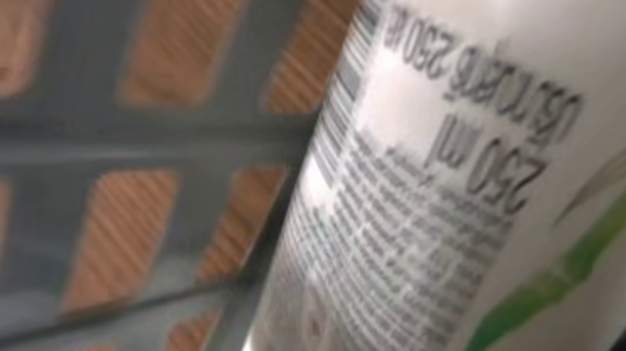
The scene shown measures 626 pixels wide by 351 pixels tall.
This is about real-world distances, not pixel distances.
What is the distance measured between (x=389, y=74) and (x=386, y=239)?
18 millimetres

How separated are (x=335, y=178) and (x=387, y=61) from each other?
0.054ft

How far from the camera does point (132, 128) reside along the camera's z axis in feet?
0.245

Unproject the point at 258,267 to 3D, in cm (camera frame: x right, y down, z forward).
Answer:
(-1.1, 1.9, 11.3)

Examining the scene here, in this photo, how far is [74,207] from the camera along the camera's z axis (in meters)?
0.077

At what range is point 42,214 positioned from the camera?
2.94 inches

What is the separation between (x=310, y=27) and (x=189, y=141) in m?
0.024

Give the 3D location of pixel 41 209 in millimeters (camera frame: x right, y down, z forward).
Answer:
(-34, 4, 74)

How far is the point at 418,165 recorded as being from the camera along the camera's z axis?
56 millimetres

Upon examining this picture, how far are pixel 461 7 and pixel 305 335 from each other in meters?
0.048

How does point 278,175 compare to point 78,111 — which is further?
point 278,175

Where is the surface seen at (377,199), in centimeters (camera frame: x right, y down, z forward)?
(0.7, 0.3, 6.0)

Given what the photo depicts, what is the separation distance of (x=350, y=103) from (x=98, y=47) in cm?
2.9

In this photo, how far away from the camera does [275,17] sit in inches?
3.01

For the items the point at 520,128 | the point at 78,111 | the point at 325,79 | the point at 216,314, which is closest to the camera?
the point at 520,128

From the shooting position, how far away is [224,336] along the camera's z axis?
0.121 meters

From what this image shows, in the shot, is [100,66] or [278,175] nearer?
[100,66]

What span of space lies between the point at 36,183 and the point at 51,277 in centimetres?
1.8

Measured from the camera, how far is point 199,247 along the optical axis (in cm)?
9.7

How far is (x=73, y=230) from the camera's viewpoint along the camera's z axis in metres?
0.079

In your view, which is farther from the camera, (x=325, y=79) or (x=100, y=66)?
(x=325, y=79)

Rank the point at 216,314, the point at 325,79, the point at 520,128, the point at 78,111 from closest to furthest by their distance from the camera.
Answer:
the point at 520,128 → the point at 78,111 → the point at 325,79 → the point at 216,314

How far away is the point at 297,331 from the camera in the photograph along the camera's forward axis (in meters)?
0.079
